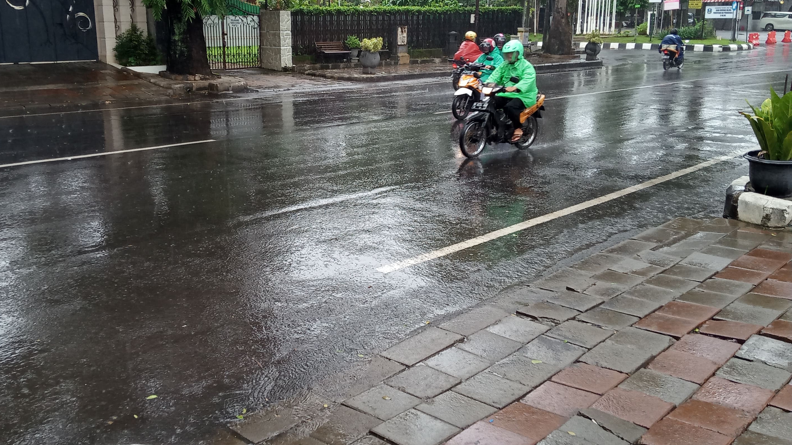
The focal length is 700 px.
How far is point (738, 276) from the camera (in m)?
5.10
